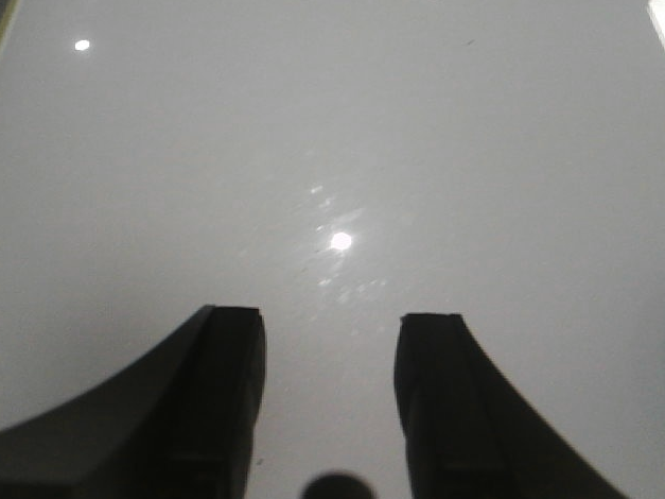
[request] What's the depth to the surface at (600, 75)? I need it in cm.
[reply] 43.5 cm.
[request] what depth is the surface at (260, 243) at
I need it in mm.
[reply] 397 mm.
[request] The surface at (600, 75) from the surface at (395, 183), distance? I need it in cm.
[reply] 20.2 cm.
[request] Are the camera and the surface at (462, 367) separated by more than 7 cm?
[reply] Yes.
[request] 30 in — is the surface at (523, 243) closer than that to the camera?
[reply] Yes.
